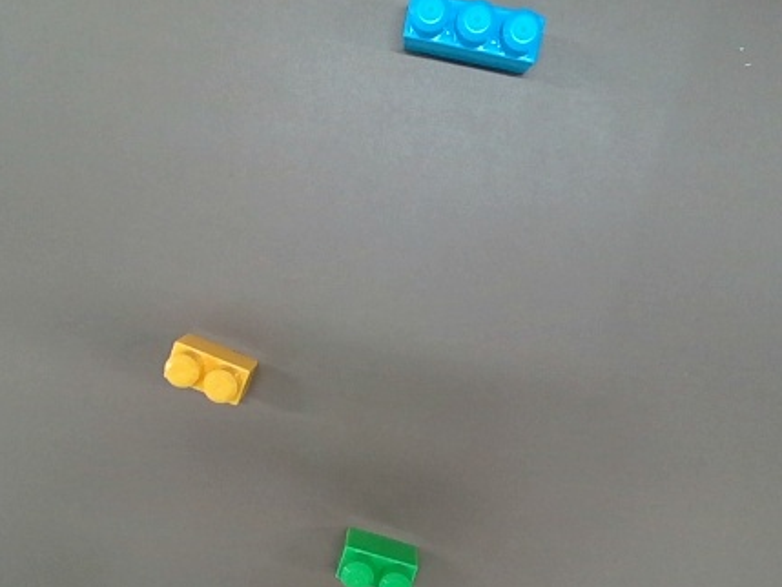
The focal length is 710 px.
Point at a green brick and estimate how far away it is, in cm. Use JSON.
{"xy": [378, 566], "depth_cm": 57.9}
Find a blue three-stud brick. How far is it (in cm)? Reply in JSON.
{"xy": [474, 30], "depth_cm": 47.4}
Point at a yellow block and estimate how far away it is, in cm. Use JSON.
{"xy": [212, 370], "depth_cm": 54.0}
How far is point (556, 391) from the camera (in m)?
0.582
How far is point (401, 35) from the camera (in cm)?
52.3
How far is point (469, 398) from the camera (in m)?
0.586
